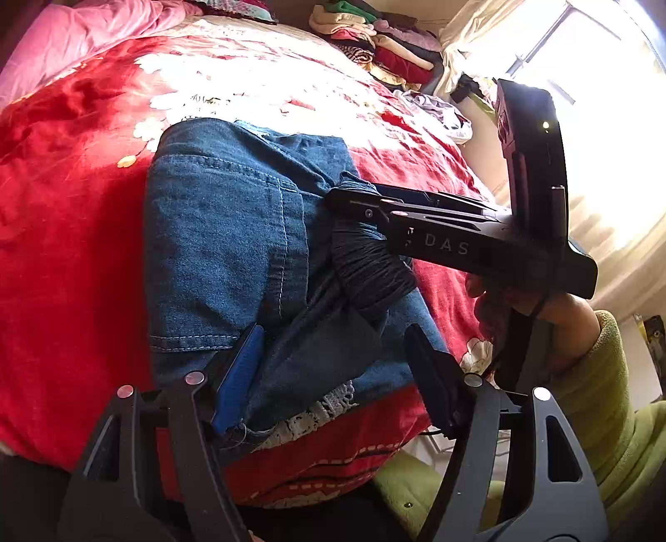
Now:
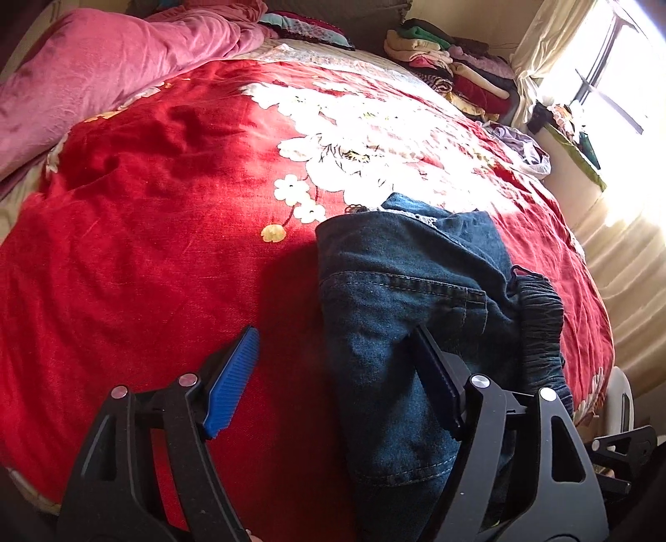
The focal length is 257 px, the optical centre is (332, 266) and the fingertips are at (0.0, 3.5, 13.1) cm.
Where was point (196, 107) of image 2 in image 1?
[94, 78]
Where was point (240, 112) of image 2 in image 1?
[126, 77]
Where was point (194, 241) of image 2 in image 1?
[71, 174]
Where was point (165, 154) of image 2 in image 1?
[66, 119]
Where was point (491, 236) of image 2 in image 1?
[337, 157]
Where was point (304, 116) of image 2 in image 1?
[182, 76]
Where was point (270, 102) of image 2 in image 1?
[155, 68]
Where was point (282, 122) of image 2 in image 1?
[160, 82]
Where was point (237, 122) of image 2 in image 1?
[121, 86]
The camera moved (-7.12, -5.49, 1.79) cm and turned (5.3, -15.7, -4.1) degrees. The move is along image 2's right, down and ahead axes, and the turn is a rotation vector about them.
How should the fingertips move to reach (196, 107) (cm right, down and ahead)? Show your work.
Same point in image 1: (94, 78)
Lens distortion: too large to triangulate
Depth ≈ 19.7 cm
Right of the camera ≈ -13.8 cm
Down from the camera ≈ -16.1 cm
From the fingertips = (right, down, depth) - fingertips = (-13.8, -16.1, 19.7) - (0.0, 3.5, 13.1) = (-13.8, -19.6, 6.6) cm
Would the fingertips close on that exact spot? no
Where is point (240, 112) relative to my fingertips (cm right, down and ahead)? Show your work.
Same point in image 1: (126, 77)
Lens distortion: too large to triangulate
Depth ≈ 21.2 cm
Right of the camera ≈ -9.2 cm
Down from the camera ≈ -15.4 cm
From the fingertips = (right, down, depth) - fingertips = (-9.2, -15.4, 21.2) - (0.0, 3.5, 13.1) = (-9.2, -18.9, 8.1) cm
Would the fingertips close on that exact spot? no
